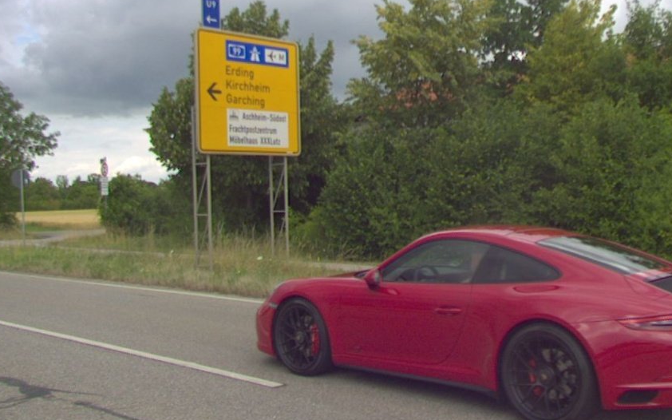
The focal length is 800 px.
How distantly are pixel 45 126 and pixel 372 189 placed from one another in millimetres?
31518

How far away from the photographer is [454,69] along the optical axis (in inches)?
860

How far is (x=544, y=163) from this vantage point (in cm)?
1900

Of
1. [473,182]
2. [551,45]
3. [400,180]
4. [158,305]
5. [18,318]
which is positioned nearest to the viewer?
[18,318]

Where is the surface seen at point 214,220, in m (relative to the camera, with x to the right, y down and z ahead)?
(-4.16, 0.37, 27.90)

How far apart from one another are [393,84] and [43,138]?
1245 inches

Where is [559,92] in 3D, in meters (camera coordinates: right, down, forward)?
(6.32, -3.21, 21.98)

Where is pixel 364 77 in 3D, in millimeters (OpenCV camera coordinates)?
(882, -3837, 23772)

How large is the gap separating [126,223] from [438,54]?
58.6ft

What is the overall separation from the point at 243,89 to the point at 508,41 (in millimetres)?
13327

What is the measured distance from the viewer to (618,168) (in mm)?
16583

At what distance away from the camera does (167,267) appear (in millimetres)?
16159

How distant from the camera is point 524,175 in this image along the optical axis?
19.0 metres

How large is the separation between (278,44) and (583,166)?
7081 mm

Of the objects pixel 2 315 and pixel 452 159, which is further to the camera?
pixel 452 159

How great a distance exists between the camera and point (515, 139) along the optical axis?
19.4 metres

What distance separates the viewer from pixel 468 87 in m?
21.9

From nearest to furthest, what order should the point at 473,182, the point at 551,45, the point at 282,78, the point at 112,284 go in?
the point at 112,284
the point at 282,78
the point at 473,182
the point at 551,45

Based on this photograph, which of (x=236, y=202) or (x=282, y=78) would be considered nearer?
(x=282, y=78)

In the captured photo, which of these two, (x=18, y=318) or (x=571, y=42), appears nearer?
(x=18, y=318)

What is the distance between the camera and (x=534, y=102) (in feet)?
72.2

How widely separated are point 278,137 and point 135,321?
24.3 feet

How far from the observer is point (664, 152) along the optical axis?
16.9m
